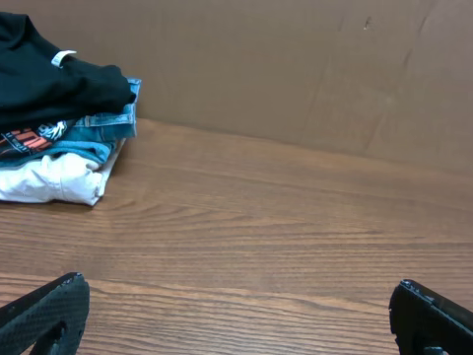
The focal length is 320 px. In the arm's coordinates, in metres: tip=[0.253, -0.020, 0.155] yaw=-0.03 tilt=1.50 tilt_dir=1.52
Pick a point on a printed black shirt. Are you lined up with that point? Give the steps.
Printed black shirt: pixel (20, 140)
Going straight down, the gripper lands: below the picture
Gap right in the picture ≈ -0.208 m
Gap up in the picture ≈ 0.233 m
Picture right, in the arm's axes = (cos(yaw), sin(yaw)) = (cos(-0.03), sin(-0.03)) = (1.000, -0.030)
Picture up, in the arm's axes = (-sin(yaw), cos(yaw)) = (0.030, 1.000)
Move = gap right · picture right + gap up · picture up = -0.208 · (1.000, -0.030) + 0.233 · (0.030, 1.000) = (-0.201, 0.239) m
Target = tip + move = (0.253, -0.020) + (-0.201, 0.239) = (0.052, 0.219) m
Distance to move = √((-0.201)² + 0.239²) = 0.312 m
Lined up (within 0.02 m)? 0.312 ≥ 0.02, so no
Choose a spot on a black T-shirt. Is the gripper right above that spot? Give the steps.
Black T-shirt: pixel (6, 59)
Going straight down, the gripper lands: below the picture
Gap right in the picture ≈ -0.277 m
Gap up in the picture ≈ 0.333 m
Picture right, in the arm's axes = (cos(yaw), sin(yaw)) = (cos(-0.03), sin(-0.03)) = (1.000, -0.030)
Picture up, in the arm's axes = (-sin(yaw), cos(yaw)) = (0.030, 1.000)
Move = gap right · picture right + gap up · picture up = -0.277 · (1.000, -0.030) + 0.333 · (0.030, 1.000) = (-0.267, 0.341) m
Target = tip + move = (0.253, -0.020) + (-0.267, 0.341) = (-0.014, 0.321) m
Distance to move = √((-0.267)² + 0.341²) = 0.433 m
Lined up (within 0.02 m)? 0.433 ≥ 0.02, so no
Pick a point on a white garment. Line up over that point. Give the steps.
White garment: pixel (25, 182)
Going straight down, the gripper lands: below the picture
Gap right in the picture ≈ -0.192 m
Gap up in the picture ≈ 0.207 m
Picture right, in the arm's axes = (cos(yaw), sin(yaw)) = (cos(-0.03), sin(-0.03)) = (1.000, -0.030)
Picture up, in the arm's axes = (-sin(yaw), cos(yaw)) = (0.030, 1.000)
Move = gap right · picture right + gap up · picture up = -0.192 · (1.000, -0.030) + 0.207 · (0.030, 1.000) = (-0.186, 0.213) m
Target = tip + move = (0.253, -0.020) + (-0.186, 0.213) = (0.067, 0.193) m
Distance to move = √((-0.186)² + 0.213²) = 0.283 m
Lined up already (within 0.02 m)? 0.283 ≥ 0.02, so no
